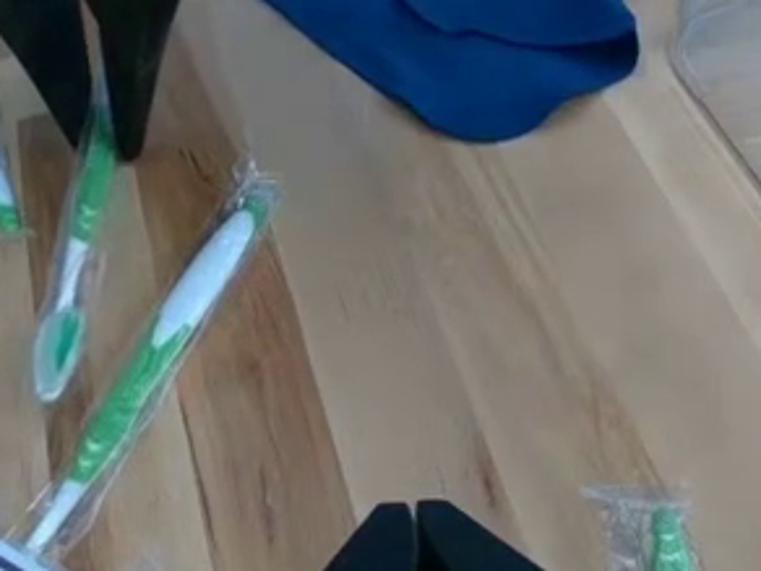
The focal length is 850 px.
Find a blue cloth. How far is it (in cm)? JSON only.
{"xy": [465, 6], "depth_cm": 34.0}
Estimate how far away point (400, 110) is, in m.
0.32
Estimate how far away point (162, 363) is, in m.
0.27
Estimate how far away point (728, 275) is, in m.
0.27
